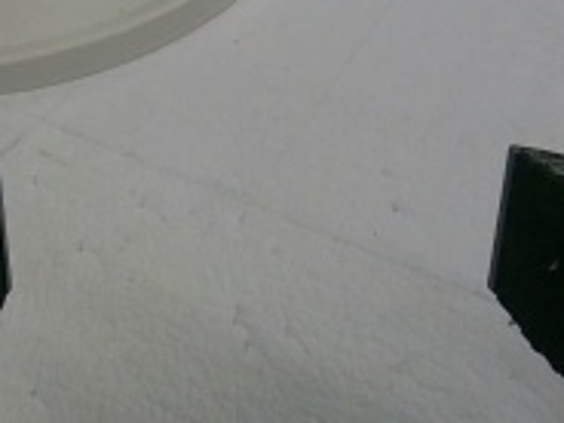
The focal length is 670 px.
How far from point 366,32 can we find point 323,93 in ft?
0.108

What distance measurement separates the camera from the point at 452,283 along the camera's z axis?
15.8 centimetres

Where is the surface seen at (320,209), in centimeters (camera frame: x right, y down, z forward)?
(0.9, -0.1, 17.3)

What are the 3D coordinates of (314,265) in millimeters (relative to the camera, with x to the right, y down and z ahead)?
(7, 12, 162)

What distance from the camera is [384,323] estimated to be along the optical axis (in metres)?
0.152

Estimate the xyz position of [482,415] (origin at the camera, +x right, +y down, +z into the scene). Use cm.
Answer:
(3.8, 3.9, 13.9)

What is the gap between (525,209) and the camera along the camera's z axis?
0.097 m

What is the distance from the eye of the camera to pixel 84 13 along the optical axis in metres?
0.216

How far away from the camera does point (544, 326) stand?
95mm

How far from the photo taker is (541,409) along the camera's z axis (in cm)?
14.0

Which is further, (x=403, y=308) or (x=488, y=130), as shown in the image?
(x=488, y=130)

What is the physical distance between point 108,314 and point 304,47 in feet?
0.359

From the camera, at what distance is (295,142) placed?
0.189 meters

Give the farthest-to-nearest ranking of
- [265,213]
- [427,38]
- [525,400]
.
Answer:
1. [427,38]
2. [265,213]
3. [525,400]

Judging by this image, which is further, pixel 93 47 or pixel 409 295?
pixel 93 47

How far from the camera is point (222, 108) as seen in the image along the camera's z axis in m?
0.199

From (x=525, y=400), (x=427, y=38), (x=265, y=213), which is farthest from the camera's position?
(x=427, y=38)

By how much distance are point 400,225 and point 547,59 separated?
7.8 centimetres

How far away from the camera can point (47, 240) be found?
169 millimetres

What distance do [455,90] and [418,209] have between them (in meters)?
0.047

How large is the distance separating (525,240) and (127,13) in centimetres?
16.0

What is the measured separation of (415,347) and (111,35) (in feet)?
0.435
